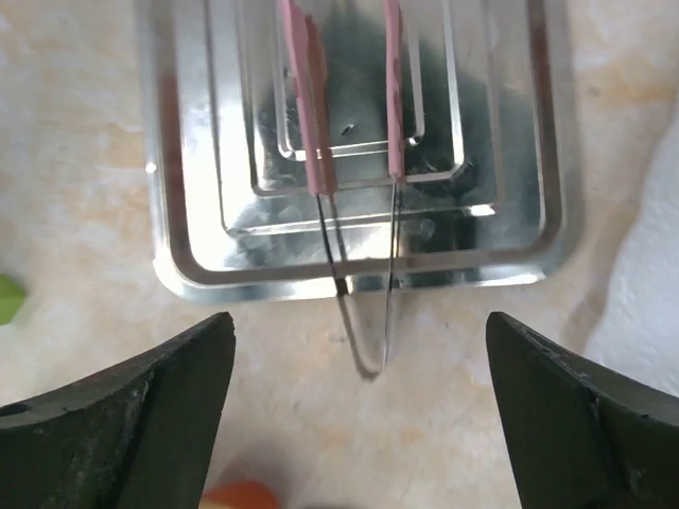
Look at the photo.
- Which is the closer of the two, point [268, 470] or point [660, 349]?
- point [660, 349]
- Point [114, 64] or point [614, 253]: which one is nearer the camera?
- point [614, 253]
- Find the depth of point [428, 153].
- 274 millimeters
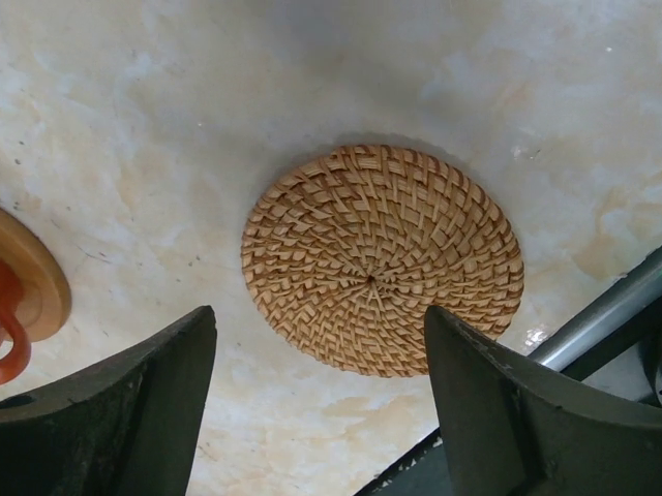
- Which is the closer of the two, point [184, 427] or point [377, 352]?
- point [184, 427]
- Point [353, 34] or point [308, 217]: which one is nearer the camera?
- point [353, 34]
- Find the depth of point [260, 189].
- 166 millimeters
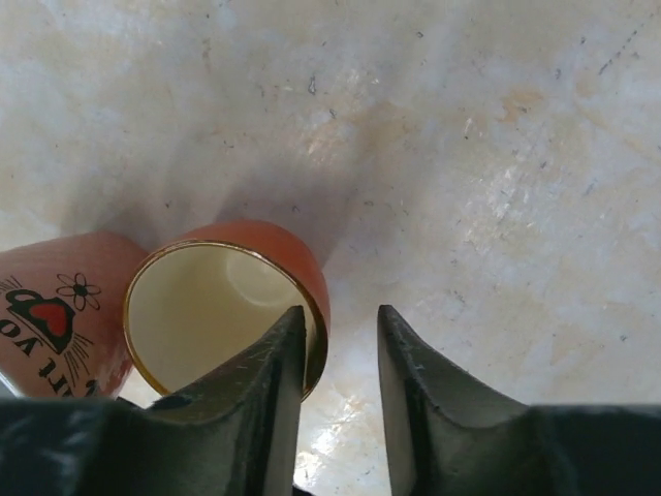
- Which is the closer of the two, point [500, 381] or point [42, 324]?
- point [42, 324]
- Find the depth of point [618, 306].
- 171 millimeters
